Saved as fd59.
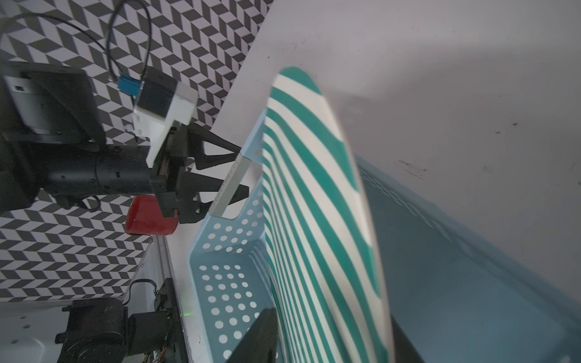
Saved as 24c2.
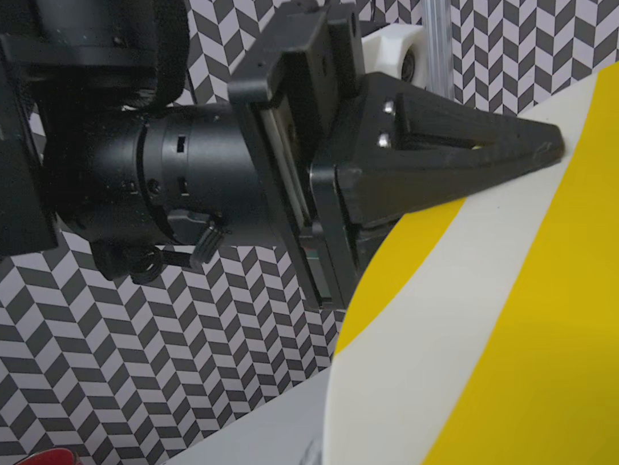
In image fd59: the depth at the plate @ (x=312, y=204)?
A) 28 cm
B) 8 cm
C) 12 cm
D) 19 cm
B)

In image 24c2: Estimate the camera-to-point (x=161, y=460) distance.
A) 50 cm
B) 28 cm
A)

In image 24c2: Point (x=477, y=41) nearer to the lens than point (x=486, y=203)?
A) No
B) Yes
A)

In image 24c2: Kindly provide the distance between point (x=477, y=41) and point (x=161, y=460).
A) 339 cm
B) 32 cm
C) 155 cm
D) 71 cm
D)

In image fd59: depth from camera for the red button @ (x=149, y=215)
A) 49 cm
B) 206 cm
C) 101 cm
A)

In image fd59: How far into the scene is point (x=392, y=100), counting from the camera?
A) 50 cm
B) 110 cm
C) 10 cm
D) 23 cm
D)

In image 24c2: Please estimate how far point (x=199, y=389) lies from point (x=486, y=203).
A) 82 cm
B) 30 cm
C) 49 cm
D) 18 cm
C)

